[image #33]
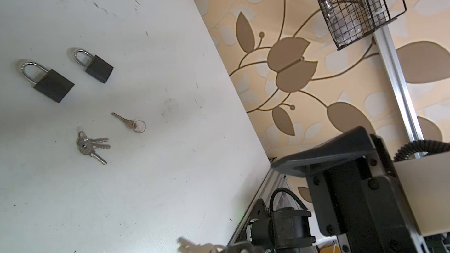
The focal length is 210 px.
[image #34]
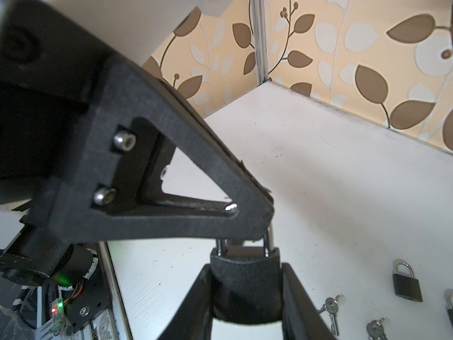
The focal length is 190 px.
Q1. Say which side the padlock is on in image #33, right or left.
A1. Left

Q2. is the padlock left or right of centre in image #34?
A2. Right

